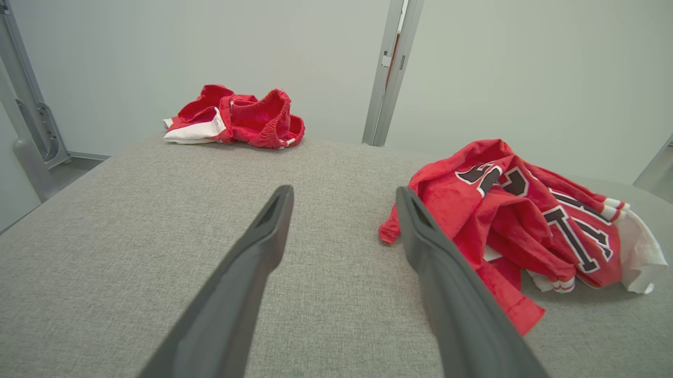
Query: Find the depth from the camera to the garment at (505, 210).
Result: Around 8.4 inches
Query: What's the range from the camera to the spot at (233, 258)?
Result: Around 2.7 inches
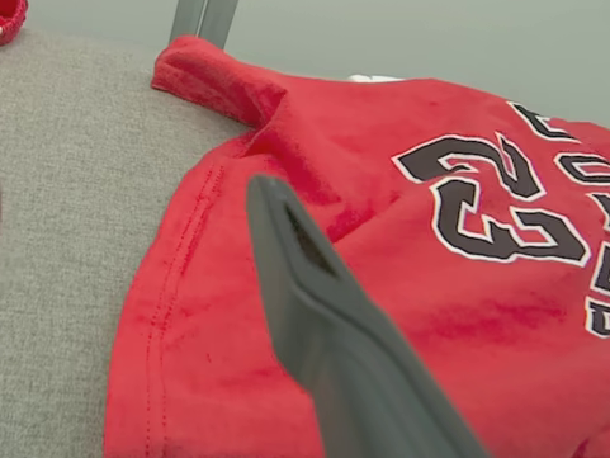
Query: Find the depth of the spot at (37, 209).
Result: Around 10.0 inches
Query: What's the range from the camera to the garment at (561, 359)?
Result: Around 10.5 inches
